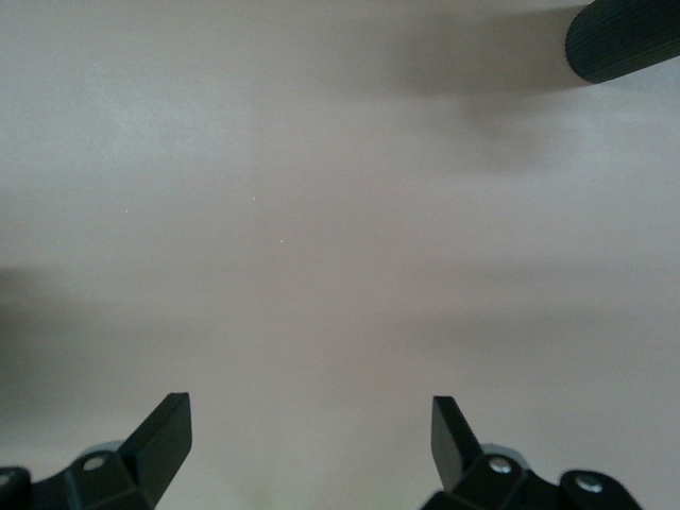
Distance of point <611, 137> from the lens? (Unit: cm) 53.8 centimetres
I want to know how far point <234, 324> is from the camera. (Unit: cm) 58.6 centimetres
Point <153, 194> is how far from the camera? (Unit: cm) 54.8 centimetres
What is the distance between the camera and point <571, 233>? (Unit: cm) 56.3 centimetres
